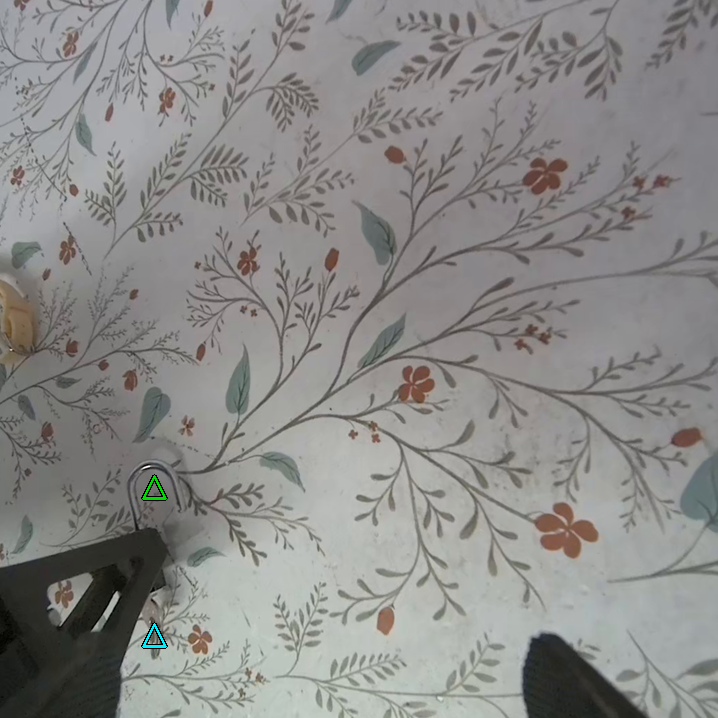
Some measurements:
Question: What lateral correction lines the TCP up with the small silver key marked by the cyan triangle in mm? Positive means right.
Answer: -89

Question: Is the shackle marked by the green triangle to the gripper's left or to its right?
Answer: left

